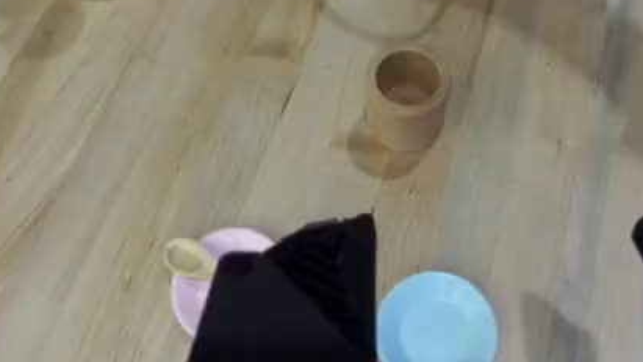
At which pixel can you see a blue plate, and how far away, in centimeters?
(435,329), 36.3 centimetres
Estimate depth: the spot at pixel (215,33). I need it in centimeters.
48.2 centimetres.
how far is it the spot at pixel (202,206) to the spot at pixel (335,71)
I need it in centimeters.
Somewhere around 14.7 centimetres.
